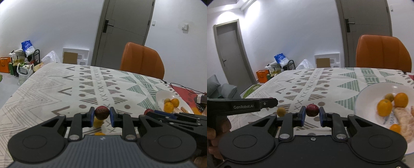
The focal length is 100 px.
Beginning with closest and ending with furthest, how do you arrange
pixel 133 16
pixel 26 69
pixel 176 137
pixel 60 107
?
pixel 176 137, pixel 60 107, pixel 26 69, pixel 133 16

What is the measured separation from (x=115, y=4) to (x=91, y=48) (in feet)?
2.943

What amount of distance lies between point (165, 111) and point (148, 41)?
160.2 centimetres

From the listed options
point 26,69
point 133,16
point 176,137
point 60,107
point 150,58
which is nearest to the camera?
point 176,137

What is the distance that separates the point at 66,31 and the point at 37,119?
5.197 ft

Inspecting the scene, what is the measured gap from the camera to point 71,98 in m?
0.250

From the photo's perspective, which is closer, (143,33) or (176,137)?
(176,137)

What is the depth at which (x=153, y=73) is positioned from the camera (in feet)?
2.628

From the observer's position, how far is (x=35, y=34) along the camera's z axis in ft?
4.031

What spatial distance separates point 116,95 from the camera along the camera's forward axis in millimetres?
297

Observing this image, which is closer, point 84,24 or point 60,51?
point 84,24

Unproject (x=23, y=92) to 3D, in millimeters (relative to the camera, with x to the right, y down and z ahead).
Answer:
(-241, 18, 218)

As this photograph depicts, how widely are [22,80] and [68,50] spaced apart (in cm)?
94.0

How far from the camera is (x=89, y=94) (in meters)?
0.281

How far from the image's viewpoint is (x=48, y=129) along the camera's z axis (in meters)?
0.061

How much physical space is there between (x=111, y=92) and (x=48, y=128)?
0.258 meters

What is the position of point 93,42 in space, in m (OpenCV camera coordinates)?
(-0.162, -0.740, 1.486)

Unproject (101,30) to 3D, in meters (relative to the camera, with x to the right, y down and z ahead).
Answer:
(-0.022, -0.911, 1.394)

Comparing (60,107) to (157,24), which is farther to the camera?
(157,24)

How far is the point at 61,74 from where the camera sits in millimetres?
350

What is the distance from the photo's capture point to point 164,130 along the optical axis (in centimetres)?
5.8

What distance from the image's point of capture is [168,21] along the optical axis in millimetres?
909

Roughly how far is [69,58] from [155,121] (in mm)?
1653
